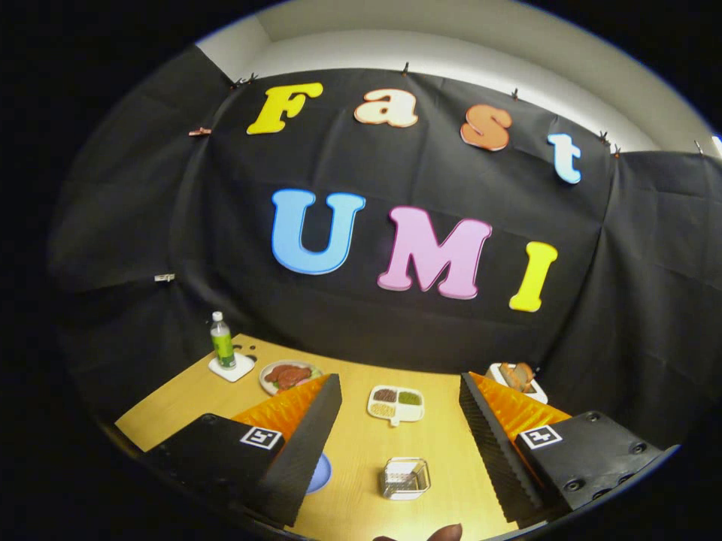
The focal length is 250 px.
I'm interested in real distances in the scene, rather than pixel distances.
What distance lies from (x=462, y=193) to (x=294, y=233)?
60.6 centimetres

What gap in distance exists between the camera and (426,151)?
746mm

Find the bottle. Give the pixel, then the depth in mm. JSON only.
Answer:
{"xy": [222, 342], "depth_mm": 648}

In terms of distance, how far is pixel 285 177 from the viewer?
83.5cm

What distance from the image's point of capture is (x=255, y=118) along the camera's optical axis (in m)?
0.819

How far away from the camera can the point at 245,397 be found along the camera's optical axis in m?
0.563

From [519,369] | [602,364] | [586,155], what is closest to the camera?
[519,369]

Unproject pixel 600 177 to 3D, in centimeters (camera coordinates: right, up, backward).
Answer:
(102.0, 51.0, -61.8)

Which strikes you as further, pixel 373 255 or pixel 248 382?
pixel 373 255

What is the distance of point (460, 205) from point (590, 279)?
67.8 centimetres

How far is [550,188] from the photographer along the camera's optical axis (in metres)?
0.687

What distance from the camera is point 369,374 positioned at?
782mm

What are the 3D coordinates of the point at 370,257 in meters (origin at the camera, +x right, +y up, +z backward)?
(0.031, 0.051, -0.831)

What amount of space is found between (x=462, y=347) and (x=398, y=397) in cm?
36.1

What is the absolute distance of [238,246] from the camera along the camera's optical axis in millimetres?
906

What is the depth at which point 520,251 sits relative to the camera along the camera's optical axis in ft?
2.447

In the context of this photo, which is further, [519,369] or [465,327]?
[465,327]

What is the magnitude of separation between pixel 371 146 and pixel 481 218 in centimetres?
48.7

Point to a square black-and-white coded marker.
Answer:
(261, 437)
